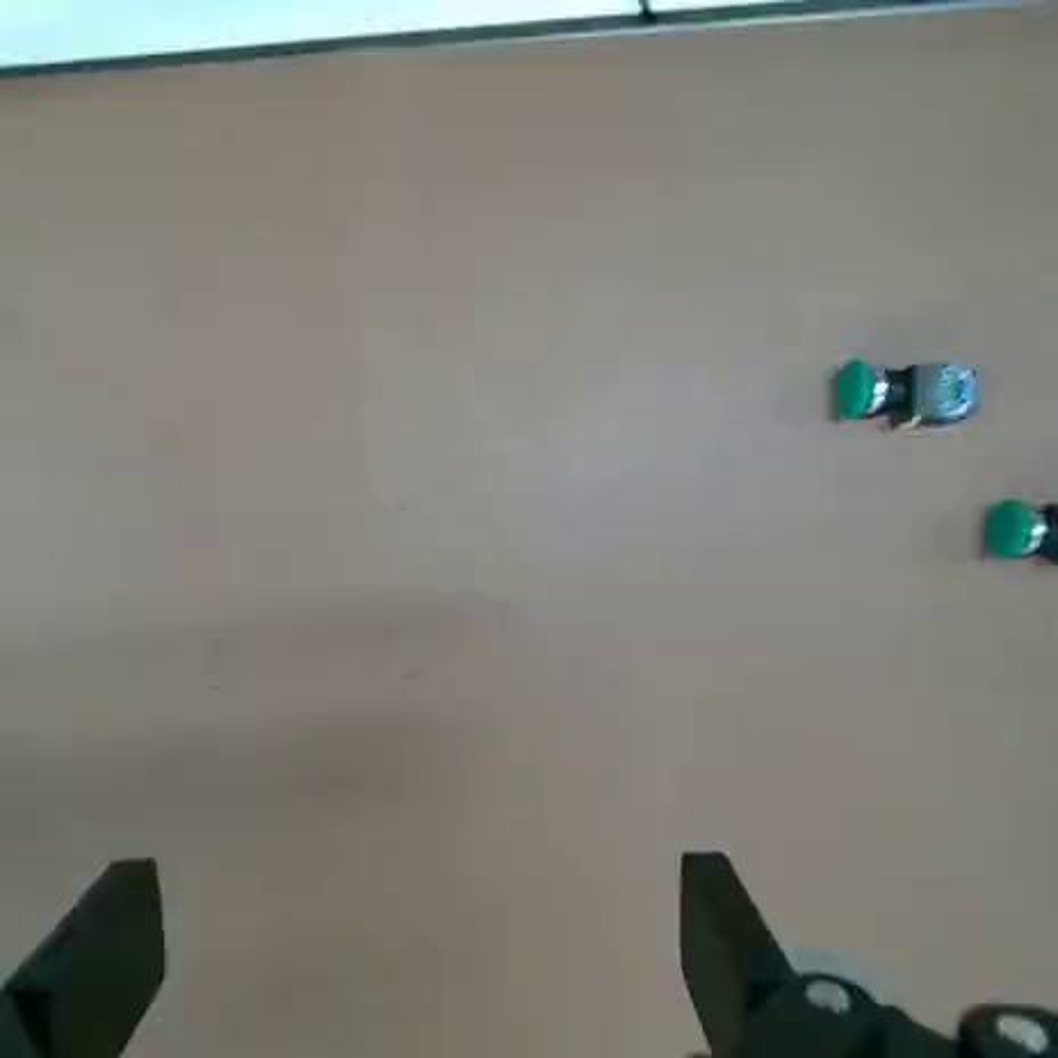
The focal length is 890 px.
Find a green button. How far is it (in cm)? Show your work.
Location: (856, 381)
Edge pixels: (856, 361), (856, 418)
Size in pixels = 418 - 361 = 57 px
Real size ≈ 3.6 cm
Depth = focal length · real size / size in pixels = 890 · 3.6 / 57 = 56.2 cm
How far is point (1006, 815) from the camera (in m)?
0.579
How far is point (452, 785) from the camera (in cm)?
58.7
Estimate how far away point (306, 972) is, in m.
0.595
